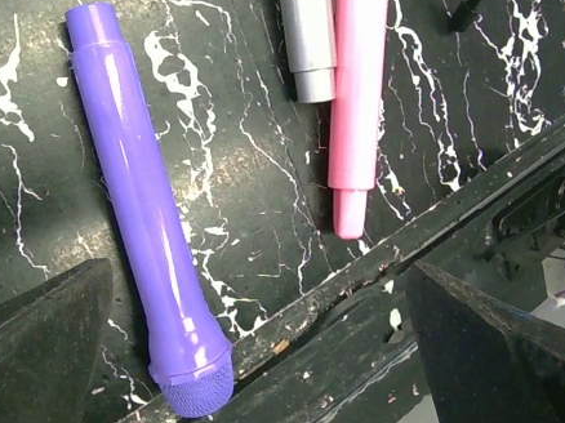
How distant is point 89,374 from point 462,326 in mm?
94

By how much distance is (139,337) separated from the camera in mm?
309

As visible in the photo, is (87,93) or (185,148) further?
(185,148)

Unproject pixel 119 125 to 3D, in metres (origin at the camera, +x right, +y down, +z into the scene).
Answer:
(-0.084, -0.044, 0.257)

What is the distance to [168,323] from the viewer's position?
10.94 inches

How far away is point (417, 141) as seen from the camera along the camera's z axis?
40.2 centimetres

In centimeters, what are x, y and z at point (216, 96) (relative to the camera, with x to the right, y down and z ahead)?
(-4.1, -7.2, 31.3)

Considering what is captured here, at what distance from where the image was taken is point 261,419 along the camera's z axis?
1.201ft

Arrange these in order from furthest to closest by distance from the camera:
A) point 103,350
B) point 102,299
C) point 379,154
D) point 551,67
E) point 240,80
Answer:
point 551,67
point 379,154
point 240,80
point 103,350
point 102,299

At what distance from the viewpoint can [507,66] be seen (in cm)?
44.3

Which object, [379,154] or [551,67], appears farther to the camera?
[551,67]

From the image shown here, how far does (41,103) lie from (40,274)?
0.305ft

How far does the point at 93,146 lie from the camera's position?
28.0 cm

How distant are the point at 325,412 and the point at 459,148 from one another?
0.24 m

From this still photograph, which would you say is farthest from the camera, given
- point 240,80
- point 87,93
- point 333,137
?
point 333,137

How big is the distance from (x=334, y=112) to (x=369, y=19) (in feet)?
0.20

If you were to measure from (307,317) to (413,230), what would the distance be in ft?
0.38

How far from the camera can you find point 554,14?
1.530 ft

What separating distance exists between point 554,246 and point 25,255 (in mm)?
466

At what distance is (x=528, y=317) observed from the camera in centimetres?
10.1

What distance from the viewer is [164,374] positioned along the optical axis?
0.915 feet

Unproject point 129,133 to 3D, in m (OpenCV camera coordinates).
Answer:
(-0.079, -0.040, 0.259)
